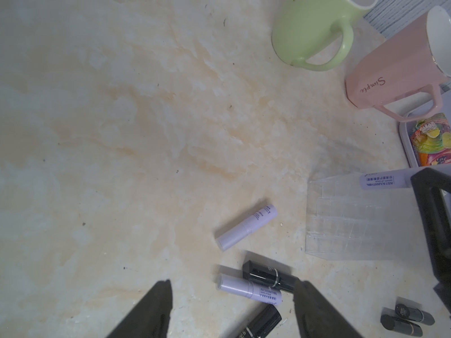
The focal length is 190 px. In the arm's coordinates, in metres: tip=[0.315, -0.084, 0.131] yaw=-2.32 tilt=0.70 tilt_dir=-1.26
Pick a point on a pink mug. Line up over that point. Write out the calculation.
Pink mug: at (417, 60)
Spot straight below the gripper: (185, 243)
Offset right in the picture ≈ 0.243 m
Offset up in the picture ≈ 0.196 m
Picture right, in the arm's axes = (cos(yaw), sin(yaw)) = (cos(-2.32), sin(-2.32)) = (-0.681, -0.732)
Picture up, in the arm's axes = (-sin(yaw), cos(yaw)) = (0.732, -0.681)
Move = offset right * picture right + offset up * picture up = 0.243 * (-0.681, -0.732) + 0.196 * (0.732, -0.681) = (-0.022, -0.311) m
New position = tip + move = (0.315, -0.084) + (-0.022, -0.311) = (0.293, -0.395) m
Length of the move = sqrt((-0.022)^2 + (-0.311)^2) = 0.312 m
Lined up before moving (within 0.02 m)? 0.312 >= 0.02, so no
